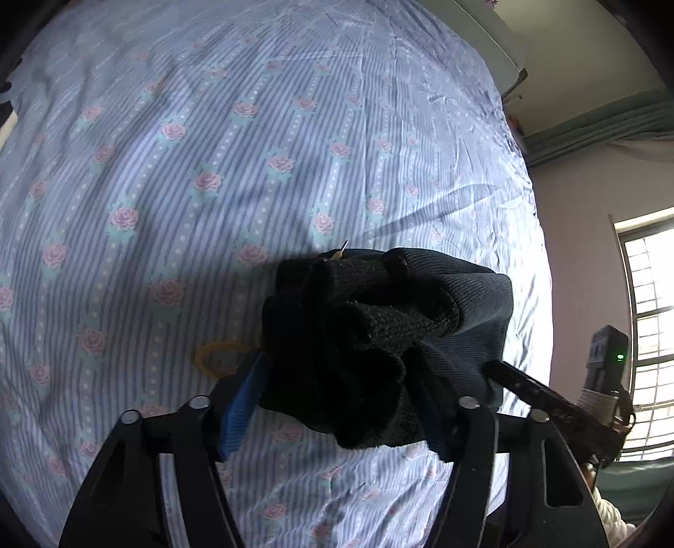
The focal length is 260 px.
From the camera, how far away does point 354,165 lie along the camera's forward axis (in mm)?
240

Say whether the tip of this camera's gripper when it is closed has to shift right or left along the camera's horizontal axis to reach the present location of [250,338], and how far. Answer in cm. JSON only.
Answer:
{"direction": "left", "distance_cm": 5.6}

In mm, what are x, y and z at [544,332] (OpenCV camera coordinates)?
(577, 129, 512)

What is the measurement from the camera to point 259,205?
0.186 metres

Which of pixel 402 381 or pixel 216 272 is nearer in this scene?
pixel 402 381

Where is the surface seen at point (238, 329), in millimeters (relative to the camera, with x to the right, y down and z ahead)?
(-64, 31, 166)

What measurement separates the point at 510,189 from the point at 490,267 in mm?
338

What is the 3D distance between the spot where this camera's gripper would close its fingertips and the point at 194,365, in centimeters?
9.4

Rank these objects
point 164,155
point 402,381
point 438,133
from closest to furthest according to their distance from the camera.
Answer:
point 402,381, point 164,155, point 438,133

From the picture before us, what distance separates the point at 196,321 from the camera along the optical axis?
15.2cm

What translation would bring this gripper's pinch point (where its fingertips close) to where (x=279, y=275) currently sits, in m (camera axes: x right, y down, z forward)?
(-0.038, -0.041, 0.051)

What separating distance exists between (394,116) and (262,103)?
190 millimetres

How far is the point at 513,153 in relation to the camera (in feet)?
2.195

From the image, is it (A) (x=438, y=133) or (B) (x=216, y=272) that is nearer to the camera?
(B) (x=216, y=272)

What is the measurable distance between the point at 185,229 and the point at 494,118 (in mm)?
1053

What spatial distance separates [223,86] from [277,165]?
0.112m

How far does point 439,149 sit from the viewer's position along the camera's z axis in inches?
13.20

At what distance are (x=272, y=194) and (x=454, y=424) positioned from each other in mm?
192

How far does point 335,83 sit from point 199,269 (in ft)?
0.901

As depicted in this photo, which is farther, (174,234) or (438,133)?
(438,133)

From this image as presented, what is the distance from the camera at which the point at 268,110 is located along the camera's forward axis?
19.9 cm

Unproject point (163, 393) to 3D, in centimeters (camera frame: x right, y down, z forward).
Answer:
(-11.2, 7.1, 13.1)

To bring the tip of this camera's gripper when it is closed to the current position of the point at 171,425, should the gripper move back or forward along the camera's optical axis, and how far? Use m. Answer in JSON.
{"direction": "back", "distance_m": 0.073}

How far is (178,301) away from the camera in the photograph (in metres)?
0.148

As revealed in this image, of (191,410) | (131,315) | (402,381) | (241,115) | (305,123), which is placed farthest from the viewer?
(305,123)

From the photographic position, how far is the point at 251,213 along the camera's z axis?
18.2 centimetres

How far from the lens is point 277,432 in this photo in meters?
0.165
